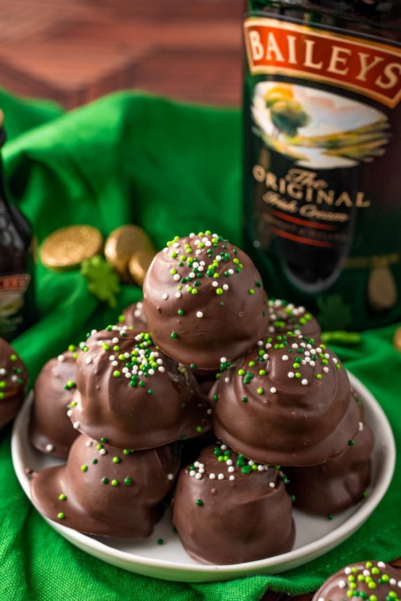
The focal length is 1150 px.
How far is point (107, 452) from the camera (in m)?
0.432
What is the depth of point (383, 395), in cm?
51.8
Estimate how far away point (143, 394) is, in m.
0.420
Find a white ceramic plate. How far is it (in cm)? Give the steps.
Position in the image: (174, 551)
Endpoints: (53, 527), (378, 503)
Span in pixels = √((378 - 53)² + (527 - 503)²) = 326 px
Physical span ≈ 12.2 cm
Depth = focal length · physical span / span in pixels = 1150 · 12.2 / 326 = 43.0 cm
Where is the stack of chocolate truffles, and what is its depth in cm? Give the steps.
Position in the image: (177, 404)
Endpoints: (30, 428), (360, 404)
Span in pixels = √((360 - 30)² + (428 - 404)²) = 331 px
Physical span ≈ 12.1 cm
Depth = focal length · physical span / span in pixels = 1150 · 12.1 / 331 = 42.0 cm
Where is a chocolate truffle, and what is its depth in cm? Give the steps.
Position in the image: (106, 489)
Endpoints: (32, 497), (174, 480)
Span in pixels = √((174 - 32)² + (497 - 480)²) = 143 px
Physical span ≈ 5.3 cm
Depth = focal length · physical span / span in pixels = 1150 · 5.3 / 143 = 42.6 cm
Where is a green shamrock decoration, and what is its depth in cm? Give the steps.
Position in the image: (101, 279)
Endpoints: (90, 258), (116, 305)
Span in pixels = √((116 - 90)² + (305 - 258)²) = 54 px
Physical span ≈ 2.6 cm
Depth = focal length · physical span / span in pixels = 1150 · 2.6 / 54 = 55.4 cm
